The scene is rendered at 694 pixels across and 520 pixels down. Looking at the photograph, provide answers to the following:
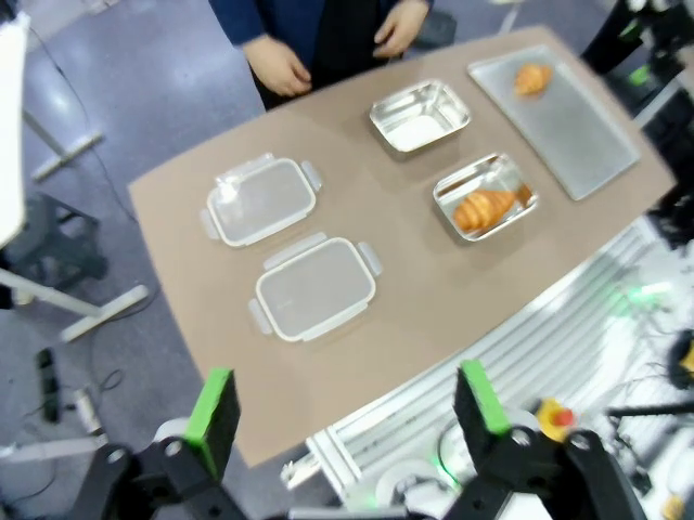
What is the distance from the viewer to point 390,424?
0.732m

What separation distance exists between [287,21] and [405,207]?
46.2 centimetres

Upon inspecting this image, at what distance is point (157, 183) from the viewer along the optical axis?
0.722m

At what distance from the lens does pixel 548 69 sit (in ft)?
2.651

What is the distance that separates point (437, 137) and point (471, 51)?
1.214ft

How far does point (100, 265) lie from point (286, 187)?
1.290m

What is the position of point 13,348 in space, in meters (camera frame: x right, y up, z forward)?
(-1.696, -0.420, 1.453)

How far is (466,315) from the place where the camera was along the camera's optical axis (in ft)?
2.163

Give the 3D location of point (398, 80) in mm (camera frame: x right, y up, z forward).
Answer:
(116, 417, 814)

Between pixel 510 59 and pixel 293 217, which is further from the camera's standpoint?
pixel 510 59

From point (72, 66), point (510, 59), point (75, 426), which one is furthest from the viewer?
point (72, 66)

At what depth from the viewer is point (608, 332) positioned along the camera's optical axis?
2.603ft

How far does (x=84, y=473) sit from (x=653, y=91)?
4004 millimetres

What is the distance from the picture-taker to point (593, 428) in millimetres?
725

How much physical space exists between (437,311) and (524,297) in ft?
0.563

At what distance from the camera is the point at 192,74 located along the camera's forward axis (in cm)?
194.4

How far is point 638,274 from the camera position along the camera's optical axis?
0.819 meters

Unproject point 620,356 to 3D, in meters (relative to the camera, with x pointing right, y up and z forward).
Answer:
(0.665, -0.221, 0.775)

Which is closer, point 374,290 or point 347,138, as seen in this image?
point 374,290

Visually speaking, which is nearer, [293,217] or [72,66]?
[293,217]

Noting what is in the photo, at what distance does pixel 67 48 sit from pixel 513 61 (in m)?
2.998

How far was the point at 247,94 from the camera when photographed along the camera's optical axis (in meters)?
1.892

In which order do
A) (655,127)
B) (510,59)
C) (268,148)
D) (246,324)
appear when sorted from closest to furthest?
1. (246,324)
2. (268,148)
3. (510,59)
4. (655,127)
